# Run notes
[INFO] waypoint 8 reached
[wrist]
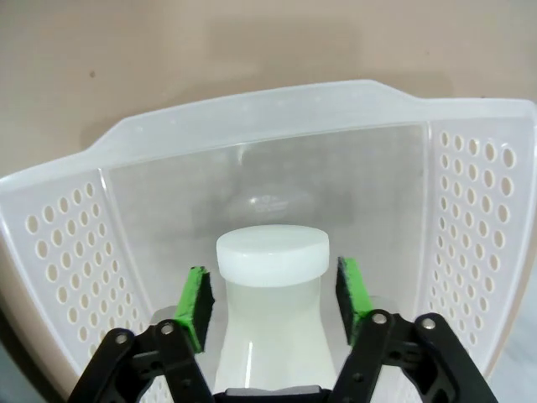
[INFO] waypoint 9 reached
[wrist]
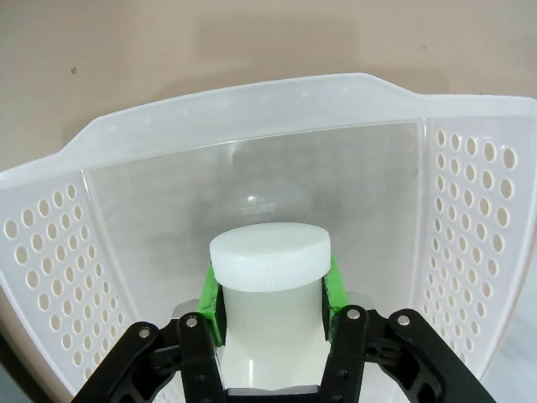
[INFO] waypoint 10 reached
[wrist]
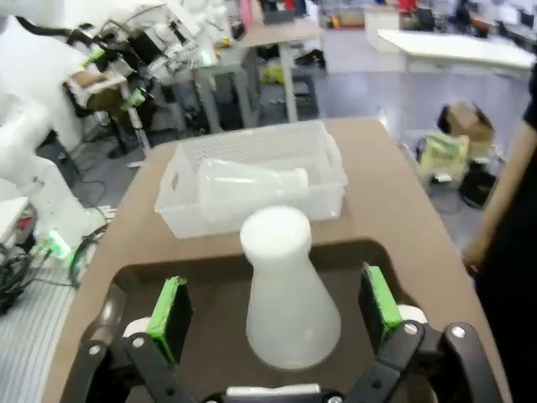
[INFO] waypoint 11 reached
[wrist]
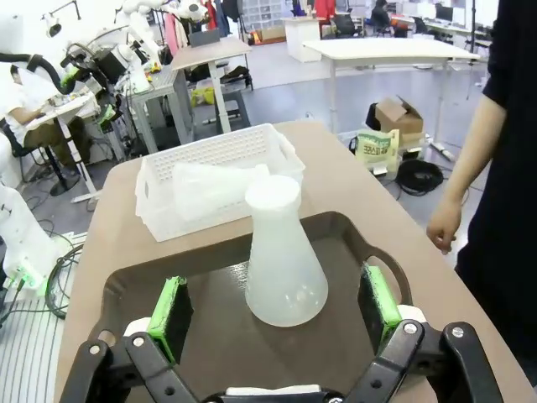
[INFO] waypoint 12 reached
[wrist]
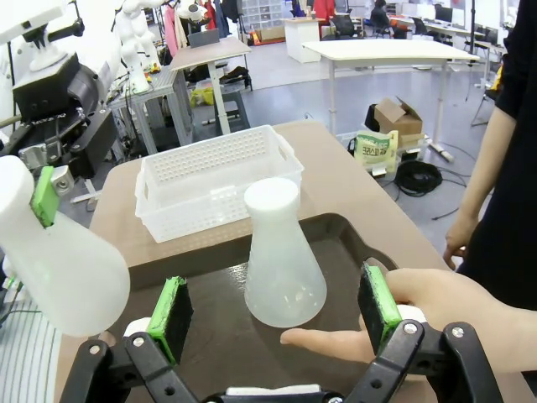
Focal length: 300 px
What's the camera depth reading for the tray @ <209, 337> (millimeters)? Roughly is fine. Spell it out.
three hundred fifty-three millimetres
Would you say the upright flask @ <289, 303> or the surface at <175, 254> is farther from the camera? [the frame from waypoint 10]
the surface at <175, 254>
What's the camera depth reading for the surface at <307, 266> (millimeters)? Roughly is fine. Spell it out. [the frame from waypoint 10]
two hundred twenty-eight millimetres
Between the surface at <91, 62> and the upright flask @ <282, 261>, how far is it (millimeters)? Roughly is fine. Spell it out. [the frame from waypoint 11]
four hundred fifty-six millimetres
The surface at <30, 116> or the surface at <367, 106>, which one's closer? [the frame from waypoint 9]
the surface at <367, 106>
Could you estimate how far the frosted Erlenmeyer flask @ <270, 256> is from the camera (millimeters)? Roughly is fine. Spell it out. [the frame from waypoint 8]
one hundred fifteen millimetres
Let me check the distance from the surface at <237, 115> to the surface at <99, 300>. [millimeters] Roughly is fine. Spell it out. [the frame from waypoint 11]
two thousand five hundred eighty-one millimetres
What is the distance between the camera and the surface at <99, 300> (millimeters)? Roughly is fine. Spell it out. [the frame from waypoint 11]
four hundred sixteen millimetres
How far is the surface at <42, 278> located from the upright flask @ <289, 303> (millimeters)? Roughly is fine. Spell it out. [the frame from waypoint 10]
seven hundred sixty-four millimetres
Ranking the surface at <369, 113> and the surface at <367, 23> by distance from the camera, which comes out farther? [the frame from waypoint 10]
the surface at <367, 23>
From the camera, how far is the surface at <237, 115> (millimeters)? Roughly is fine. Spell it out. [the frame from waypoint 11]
two thousand seven hundred eighty-four millimetres
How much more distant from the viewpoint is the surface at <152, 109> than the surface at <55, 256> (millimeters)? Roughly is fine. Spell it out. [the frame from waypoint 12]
two thousand three hundred fifty-eight millimetres
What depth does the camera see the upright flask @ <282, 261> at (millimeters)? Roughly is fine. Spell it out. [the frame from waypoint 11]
two hundred ninety-two millimetres
